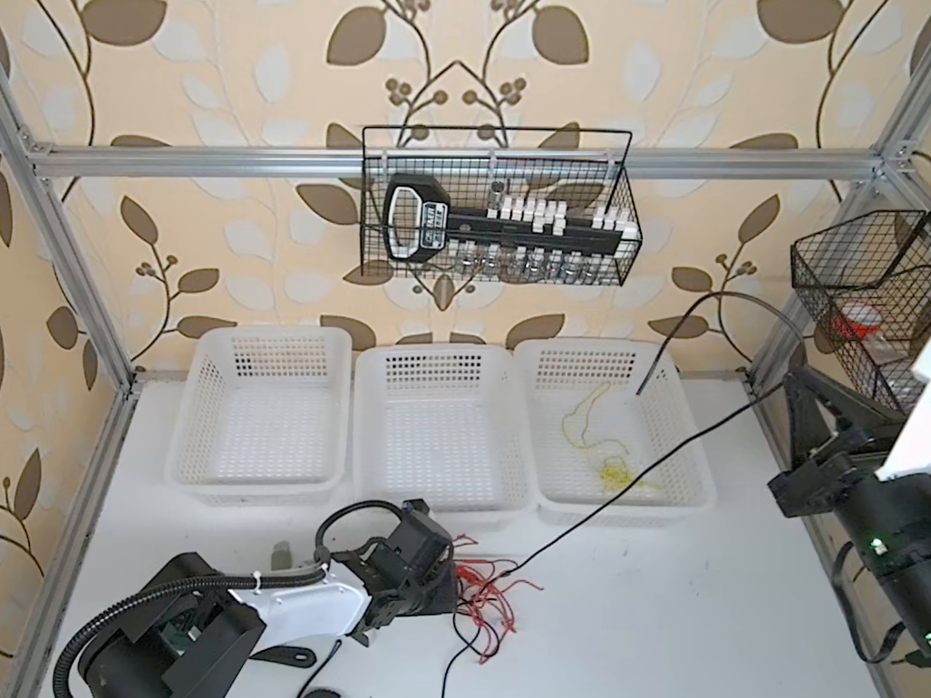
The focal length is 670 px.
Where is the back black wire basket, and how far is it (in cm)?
(440, 205), 83.4 cm
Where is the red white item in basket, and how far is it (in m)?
(860, 321), 0.814 m
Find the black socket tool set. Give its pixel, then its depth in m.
(421, 222), 0.856 m
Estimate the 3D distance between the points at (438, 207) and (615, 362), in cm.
47.2
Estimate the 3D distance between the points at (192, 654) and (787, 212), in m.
1.029
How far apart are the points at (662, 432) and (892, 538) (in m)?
0.692
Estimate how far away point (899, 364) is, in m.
0.703
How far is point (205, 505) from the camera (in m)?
1.040
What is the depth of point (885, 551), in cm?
40.7
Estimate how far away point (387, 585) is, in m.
0.689
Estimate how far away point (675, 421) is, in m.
1.050
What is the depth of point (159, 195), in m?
0.992
